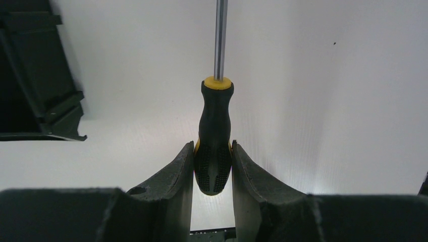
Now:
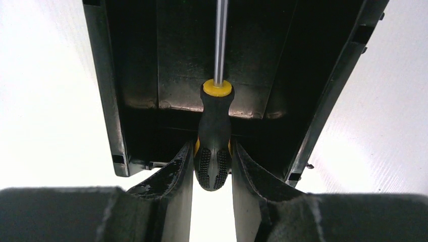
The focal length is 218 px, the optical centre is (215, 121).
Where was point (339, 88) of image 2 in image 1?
[16, 57]
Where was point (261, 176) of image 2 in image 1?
on the gripper
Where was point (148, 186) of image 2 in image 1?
on the gripper
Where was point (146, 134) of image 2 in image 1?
out of view
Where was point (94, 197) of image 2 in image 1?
on the gripper
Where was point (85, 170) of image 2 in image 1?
out of view
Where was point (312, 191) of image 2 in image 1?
[155, 157]
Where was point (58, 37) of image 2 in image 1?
out of view
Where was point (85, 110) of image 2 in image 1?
out of view
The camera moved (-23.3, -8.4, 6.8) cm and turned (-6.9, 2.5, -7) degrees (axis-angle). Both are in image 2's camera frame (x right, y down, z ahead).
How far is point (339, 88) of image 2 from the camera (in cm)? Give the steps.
Same point in image 1: (16, 57)
Lens distortion: small
Corrected for the turn = (16, 57) rotated by (6.9, -2.5, 7) degrees = (-1, -3)
Parallax in x = -1 - 339 = -340 px
Pixels from centre = -1 - 215 = -216 px
Depth = (focal length * move right - pixels from centre * move ahead) / parallax = (218 * (-23.3) - (-216) * 6.8) / (-340) = (-5079.4 - (-1468.8)) / (-340) = -3610.6 / (-340) = 10.6 cm
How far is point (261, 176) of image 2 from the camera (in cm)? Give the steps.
Same point in image 1: it moves with the camera, so can't triangulate
Depth by eye ~ 8.9 cm
